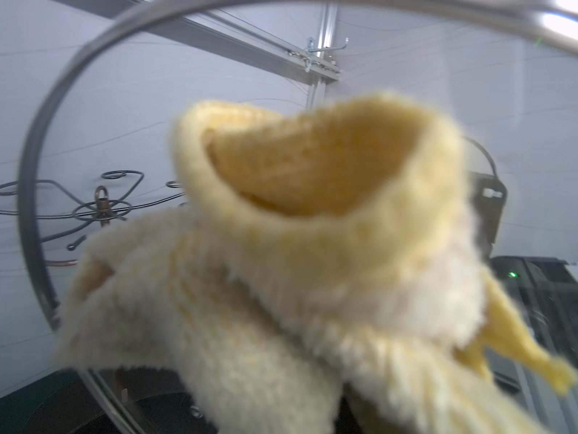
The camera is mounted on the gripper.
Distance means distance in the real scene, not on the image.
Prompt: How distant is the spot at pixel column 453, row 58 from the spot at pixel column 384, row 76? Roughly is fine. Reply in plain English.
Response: The 3D distance between the spot at pixel column 384, row 76 and the spot at pixel column 453, row 58 comes to 146 mm.

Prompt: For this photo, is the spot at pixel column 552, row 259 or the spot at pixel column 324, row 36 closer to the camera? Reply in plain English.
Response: Measured from the camera, the closer of the spot at pixel column 552, row 259 and the spot at pixel column 324, row 36 is the spot at pixel column 552, row 259.

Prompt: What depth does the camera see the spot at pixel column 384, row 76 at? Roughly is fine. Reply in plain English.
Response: The distance from the camera to the spot at pixel column 384, row 76 comes out to 579 mm.

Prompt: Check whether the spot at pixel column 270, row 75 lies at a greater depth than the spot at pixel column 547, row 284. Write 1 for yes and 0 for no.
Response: 1

